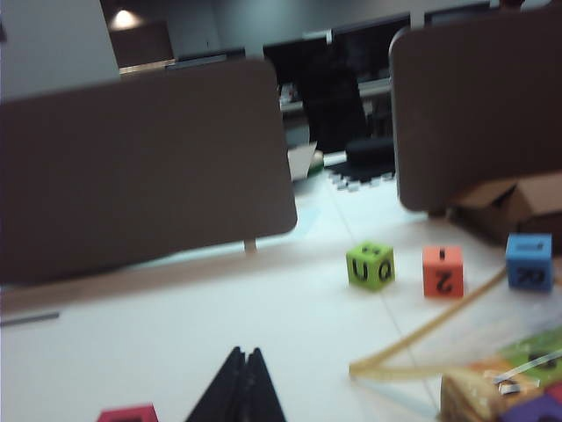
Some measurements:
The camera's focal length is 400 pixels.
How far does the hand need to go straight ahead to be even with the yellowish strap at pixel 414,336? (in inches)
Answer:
Approx. 10.6in.
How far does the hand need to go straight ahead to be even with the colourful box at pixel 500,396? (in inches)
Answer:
Approx. 4.9in.
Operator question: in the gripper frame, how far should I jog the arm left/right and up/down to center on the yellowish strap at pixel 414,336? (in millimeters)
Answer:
It's 157mm to the right and 297mm down.
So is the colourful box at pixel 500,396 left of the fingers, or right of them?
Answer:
From what I can see, right.
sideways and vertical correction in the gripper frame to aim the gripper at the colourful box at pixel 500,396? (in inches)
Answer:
Shift 6.6in to the right and 7.7in down.
